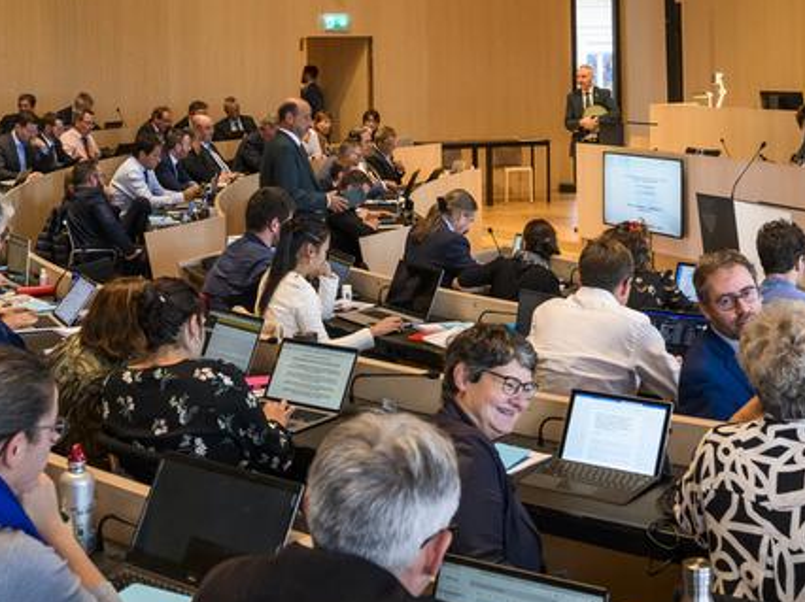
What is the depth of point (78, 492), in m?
3.443
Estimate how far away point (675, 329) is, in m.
5.812
